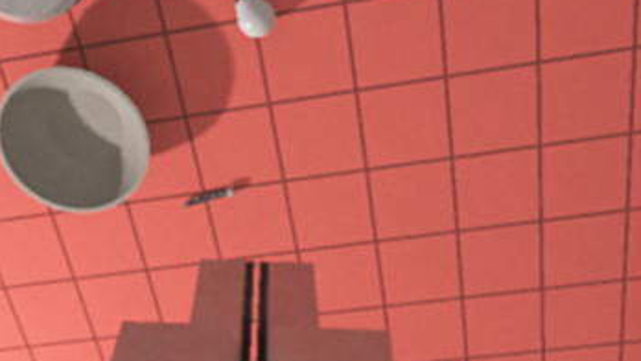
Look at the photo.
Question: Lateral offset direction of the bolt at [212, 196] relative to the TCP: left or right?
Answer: left

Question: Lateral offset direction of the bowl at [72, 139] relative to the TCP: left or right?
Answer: left

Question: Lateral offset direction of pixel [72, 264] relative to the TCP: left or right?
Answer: left

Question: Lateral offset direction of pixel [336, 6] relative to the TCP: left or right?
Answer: right

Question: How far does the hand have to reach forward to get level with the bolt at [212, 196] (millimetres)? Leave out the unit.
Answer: 304

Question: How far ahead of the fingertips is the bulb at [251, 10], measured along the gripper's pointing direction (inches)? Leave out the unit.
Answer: 11.3

